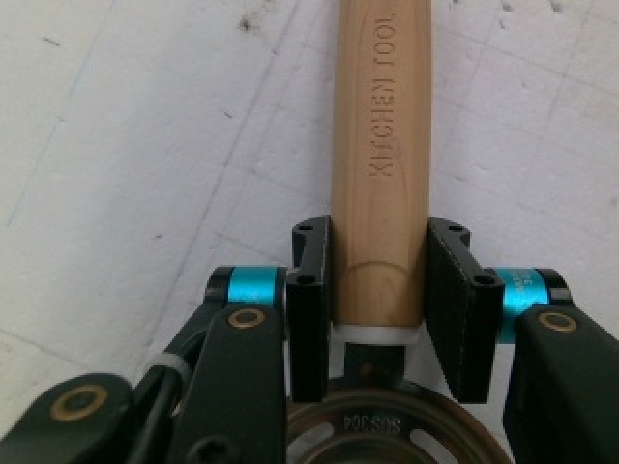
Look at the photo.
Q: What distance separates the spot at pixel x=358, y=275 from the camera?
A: Looks like 8.1 cm.
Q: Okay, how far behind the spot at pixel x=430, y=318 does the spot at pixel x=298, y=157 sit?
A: About 3.3 cm.
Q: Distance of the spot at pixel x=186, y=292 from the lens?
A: Roughly 11.5 cm.
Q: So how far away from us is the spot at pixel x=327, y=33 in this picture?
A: Roughly 11.9 cm.
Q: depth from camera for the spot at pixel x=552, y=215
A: That's 10.9 cm.
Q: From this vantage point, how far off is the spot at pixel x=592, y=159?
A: Estimated at 11.0 cm.
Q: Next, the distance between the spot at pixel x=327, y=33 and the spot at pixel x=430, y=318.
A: It's about 8.4 cm.
